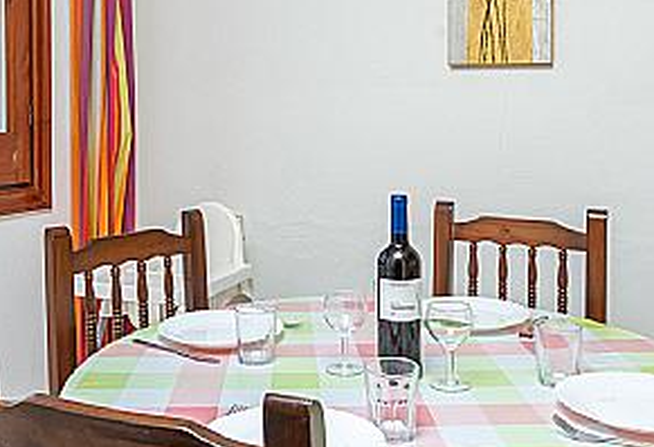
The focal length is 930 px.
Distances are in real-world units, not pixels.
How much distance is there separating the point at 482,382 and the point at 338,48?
151cm

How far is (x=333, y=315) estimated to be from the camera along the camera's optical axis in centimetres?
175

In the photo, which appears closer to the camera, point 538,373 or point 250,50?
point 538,373

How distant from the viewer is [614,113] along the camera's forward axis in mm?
2521

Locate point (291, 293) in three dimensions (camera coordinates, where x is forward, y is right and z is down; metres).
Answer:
(2.98, -0.11, 0.22)

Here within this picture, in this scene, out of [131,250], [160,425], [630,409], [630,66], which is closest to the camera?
[160,425]

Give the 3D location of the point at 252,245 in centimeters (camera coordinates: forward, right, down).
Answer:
(302, -24, 7)

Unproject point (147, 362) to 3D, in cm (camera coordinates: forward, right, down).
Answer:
(170, -32, 25)

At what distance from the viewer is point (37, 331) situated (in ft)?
9.23

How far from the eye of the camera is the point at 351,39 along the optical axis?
2.83 metres

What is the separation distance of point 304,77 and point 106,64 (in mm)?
607

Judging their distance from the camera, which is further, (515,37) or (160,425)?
(515,37)

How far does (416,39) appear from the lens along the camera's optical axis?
2733 mm

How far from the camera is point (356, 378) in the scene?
1.61 m

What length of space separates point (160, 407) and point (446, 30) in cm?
161

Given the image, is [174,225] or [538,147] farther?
[174,225]

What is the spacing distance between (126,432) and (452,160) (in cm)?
200

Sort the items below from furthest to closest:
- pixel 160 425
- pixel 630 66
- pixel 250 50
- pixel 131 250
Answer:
1. pixel 250 50
2. pixel 630 66
3. pixel 131 250
4. pixel 160 425

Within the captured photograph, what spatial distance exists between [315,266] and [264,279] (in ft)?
0.62

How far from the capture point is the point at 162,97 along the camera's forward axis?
10.2 ft

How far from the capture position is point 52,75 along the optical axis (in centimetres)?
284

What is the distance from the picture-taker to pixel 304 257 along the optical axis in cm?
295

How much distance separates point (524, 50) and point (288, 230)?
3.05ft
